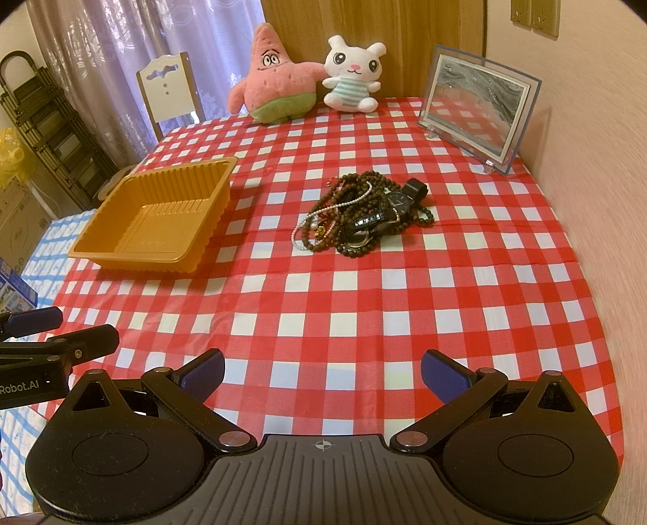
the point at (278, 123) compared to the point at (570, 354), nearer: the point at (570, 354)
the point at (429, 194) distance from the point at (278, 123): 0.411 meters
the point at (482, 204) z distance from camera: 0.386 meters
